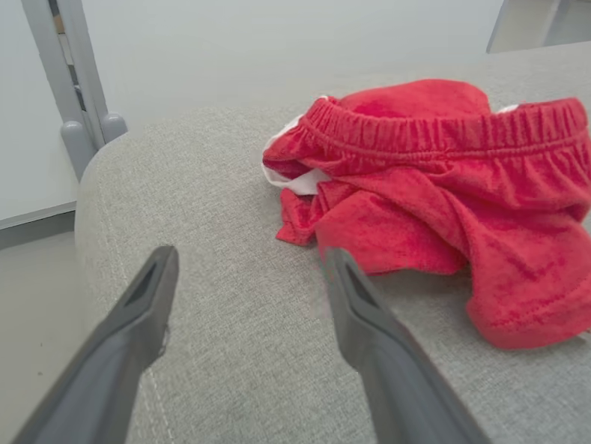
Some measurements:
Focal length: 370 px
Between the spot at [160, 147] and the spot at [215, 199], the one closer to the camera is the spot at [215, 199].
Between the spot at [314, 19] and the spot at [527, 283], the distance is 0.695 m.
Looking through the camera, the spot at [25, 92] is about 0.519 m away.
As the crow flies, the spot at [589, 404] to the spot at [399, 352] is 0.137 m.
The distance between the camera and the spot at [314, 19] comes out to 0.717 m.
